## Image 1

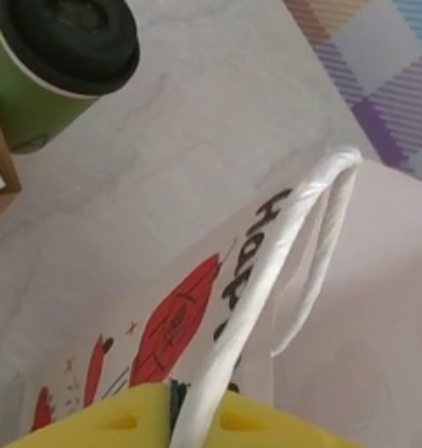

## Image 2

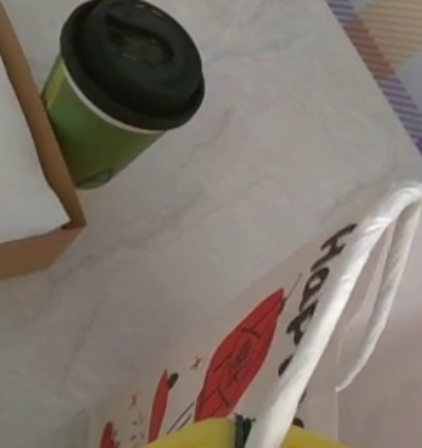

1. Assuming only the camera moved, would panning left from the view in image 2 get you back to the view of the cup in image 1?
no
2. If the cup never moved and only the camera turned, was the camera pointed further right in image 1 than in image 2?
yes
